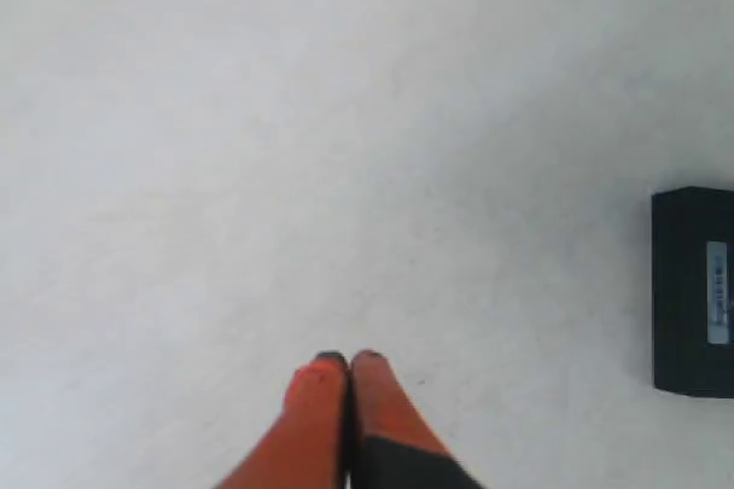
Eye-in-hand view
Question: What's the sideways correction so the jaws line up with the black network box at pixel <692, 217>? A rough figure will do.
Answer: Right 14 cm

